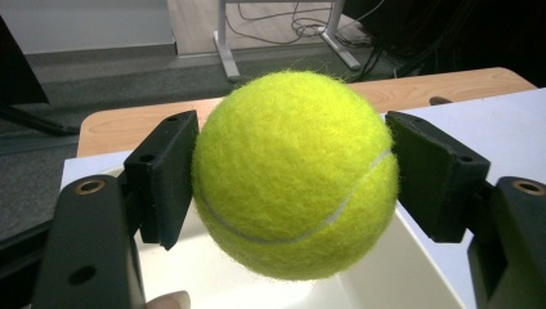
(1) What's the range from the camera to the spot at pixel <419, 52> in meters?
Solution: ~1.633 m.
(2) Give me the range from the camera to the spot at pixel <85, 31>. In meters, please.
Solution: ~1.422 m.
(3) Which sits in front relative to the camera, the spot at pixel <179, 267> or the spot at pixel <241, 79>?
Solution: The spot at pixel <179, 267>.
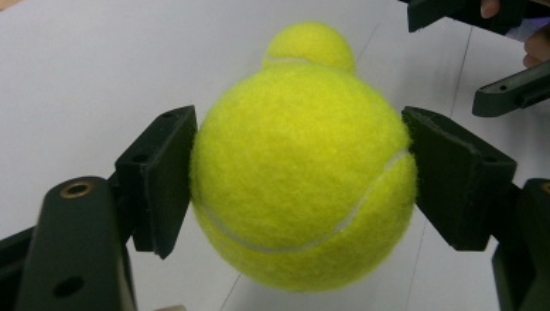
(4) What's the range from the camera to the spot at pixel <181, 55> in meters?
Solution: ~0.266 m.
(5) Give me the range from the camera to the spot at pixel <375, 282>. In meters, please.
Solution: ~0.181 m.
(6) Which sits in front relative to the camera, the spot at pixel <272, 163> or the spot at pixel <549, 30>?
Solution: The spot at pixel <272, 163>.
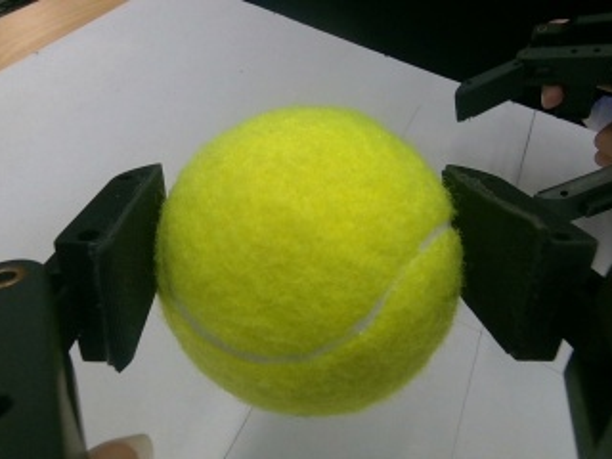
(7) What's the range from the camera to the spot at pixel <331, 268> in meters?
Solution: ~0.078 m.
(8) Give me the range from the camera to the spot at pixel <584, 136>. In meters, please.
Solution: ~0.379 m.
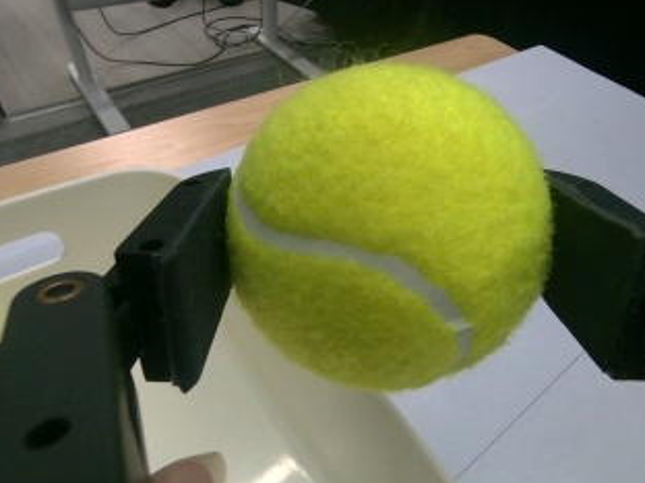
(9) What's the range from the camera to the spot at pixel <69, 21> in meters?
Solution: ~1.476 m.
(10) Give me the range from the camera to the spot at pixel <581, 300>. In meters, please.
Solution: ~0.086 m.
